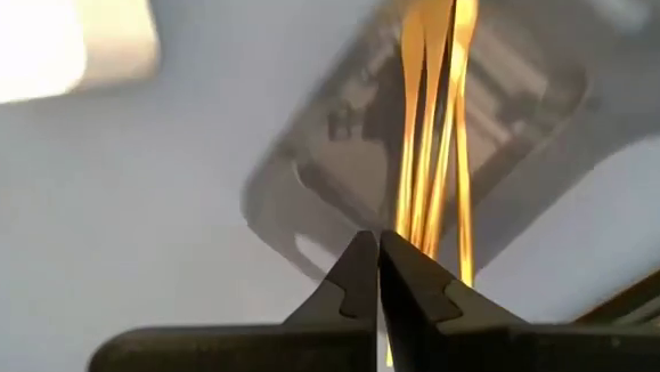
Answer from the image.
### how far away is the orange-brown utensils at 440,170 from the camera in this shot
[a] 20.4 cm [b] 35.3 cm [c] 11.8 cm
[a] 20.4 cm

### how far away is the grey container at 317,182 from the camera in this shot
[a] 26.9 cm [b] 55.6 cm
[a] 26.9 cm

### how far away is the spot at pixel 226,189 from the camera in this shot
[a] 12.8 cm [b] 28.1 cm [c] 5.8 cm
[b] 28.1 cm

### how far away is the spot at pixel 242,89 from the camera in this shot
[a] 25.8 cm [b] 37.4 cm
[a] 25.8 cm

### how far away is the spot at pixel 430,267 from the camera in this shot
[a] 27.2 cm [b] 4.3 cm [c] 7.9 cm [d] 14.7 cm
[c] 7.9 cm

